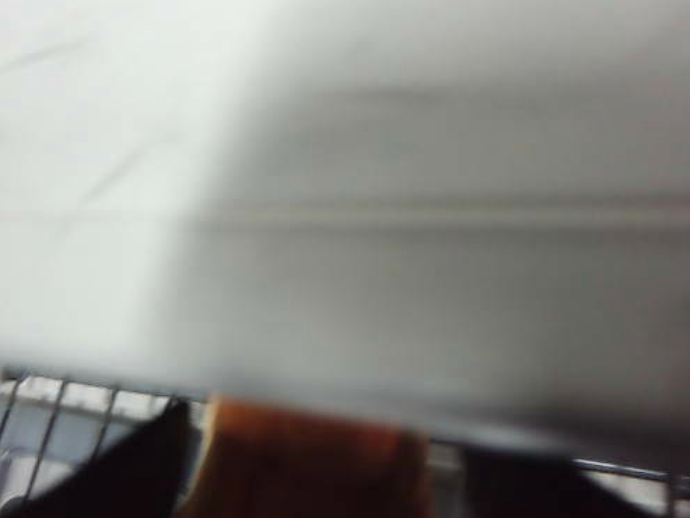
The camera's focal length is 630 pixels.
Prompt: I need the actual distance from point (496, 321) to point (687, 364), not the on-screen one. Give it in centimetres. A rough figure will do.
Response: 2 cm.

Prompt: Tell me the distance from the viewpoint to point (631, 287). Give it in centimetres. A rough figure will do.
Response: 8 cm.

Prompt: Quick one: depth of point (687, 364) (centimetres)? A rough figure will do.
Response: 8 cm.

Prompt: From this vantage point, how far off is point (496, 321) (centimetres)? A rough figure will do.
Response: 8 cm.

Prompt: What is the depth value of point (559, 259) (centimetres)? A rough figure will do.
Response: 8 cm.

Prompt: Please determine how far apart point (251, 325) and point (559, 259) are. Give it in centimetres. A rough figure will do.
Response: 7 cm.

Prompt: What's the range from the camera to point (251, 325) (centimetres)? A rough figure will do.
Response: 14 cm.

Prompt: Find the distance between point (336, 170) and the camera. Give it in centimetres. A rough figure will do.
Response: 10 cm.

